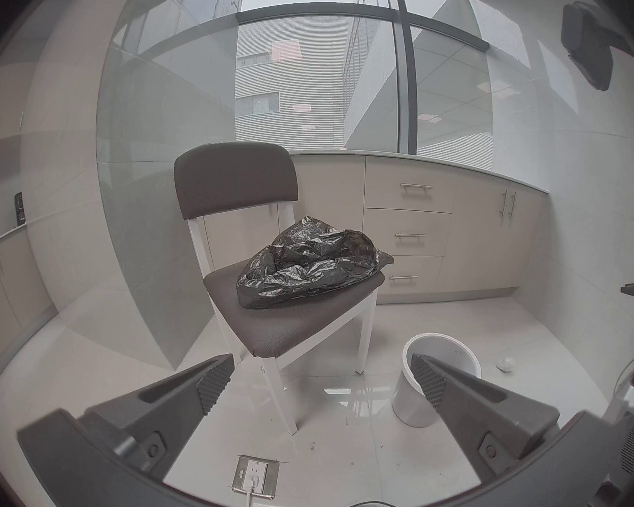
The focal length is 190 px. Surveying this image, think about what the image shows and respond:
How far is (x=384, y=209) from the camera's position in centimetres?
80.7

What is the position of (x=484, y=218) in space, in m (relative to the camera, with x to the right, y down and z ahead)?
(0.870, -0.193, 0.786)

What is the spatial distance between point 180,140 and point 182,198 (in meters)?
0.498

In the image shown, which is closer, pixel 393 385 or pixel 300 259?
pixel 300 259

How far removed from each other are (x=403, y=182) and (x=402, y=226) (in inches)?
7.97

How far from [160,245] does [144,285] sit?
0.165 meters

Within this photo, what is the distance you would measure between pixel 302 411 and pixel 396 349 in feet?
1.560

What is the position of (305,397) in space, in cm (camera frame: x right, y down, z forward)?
(-4.0, 50.2, 55.8)

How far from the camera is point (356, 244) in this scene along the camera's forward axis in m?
0.472

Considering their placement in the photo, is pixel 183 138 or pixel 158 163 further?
pixel 183 138

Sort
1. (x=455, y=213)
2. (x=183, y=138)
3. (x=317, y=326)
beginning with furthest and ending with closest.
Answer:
1. (x=455, y=213)
2. (x=183, y=138)
3. (x=317, y=326)

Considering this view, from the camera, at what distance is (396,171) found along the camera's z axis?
2.434ft

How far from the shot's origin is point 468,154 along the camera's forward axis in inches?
45.94

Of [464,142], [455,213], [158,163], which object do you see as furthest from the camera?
[464,142]

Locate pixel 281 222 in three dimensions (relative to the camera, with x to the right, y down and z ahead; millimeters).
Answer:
(-157, -141, 841)

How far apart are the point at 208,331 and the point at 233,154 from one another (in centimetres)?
83.4

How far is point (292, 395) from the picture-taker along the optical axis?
0.567 meters

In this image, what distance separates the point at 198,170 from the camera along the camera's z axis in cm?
43.0

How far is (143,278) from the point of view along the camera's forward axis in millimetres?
514

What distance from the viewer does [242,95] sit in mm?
1106

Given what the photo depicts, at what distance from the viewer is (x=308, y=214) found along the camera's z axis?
2.724ft

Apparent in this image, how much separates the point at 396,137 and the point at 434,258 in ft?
2.863

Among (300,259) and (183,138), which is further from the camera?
(183,138)
